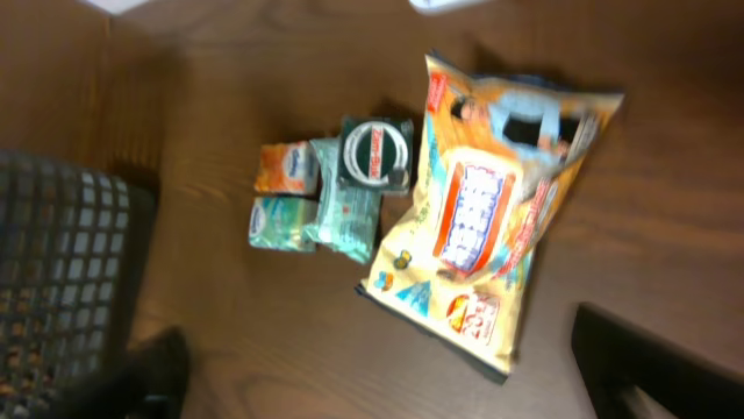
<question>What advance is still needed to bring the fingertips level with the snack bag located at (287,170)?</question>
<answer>Approx. 297 mm</answer>
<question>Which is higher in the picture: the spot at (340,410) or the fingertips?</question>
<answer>The fingertips</answer>
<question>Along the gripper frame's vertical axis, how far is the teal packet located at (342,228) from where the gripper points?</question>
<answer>Down: 86 mm</answer>
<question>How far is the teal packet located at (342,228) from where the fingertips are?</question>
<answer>Approx. 245 mm</answer>
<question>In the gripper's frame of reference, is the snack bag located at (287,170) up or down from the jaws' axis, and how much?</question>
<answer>Down: 55 mm</answer>
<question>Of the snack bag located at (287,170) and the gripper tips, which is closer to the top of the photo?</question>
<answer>The snack bag located at (287,170)</answer>
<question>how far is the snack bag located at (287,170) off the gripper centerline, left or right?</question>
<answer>Left: 85 mm</answer>
